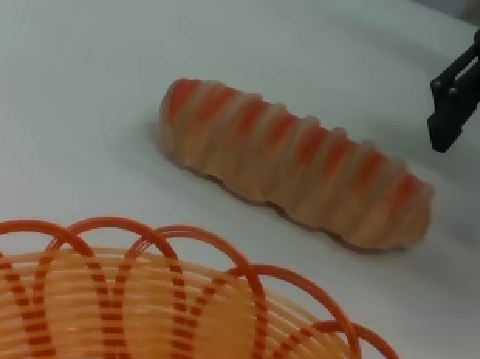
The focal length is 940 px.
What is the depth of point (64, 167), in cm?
43.5
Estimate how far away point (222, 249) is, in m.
0.37
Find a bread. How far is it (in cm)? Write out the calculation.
Position in the image: (298, 161)
Edges: (162, 104), (428, 226)
Size in pixels = √((428 − 162)² + (226 − 104)²) = 293 px
Actual size ≈ 14.0 cm
Distance from the camera = focal length × actual size ÷ size in pixels = 940 × 14.0 ÷ 293 = 44.9 cm
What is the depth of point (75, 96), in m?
0.50
